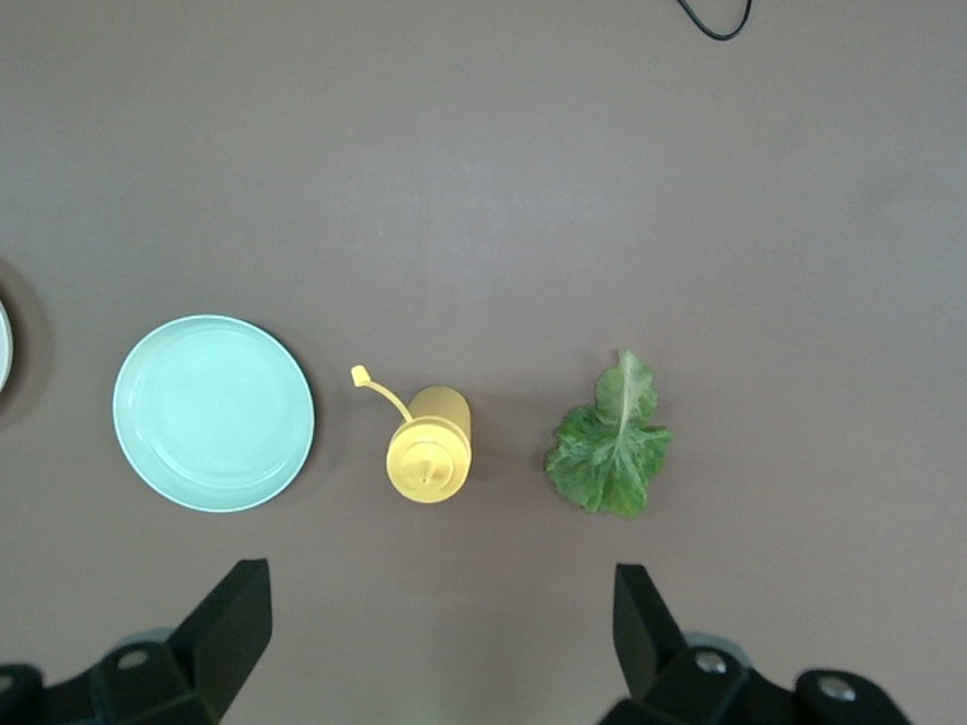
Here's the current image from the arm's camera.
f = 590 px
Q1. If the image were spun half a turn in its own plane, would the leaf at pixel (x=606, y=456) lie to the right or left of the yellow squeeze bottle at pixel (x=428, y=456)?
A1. left

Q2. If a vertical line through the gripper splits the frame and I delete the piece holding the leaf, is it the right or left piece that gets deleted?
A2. right

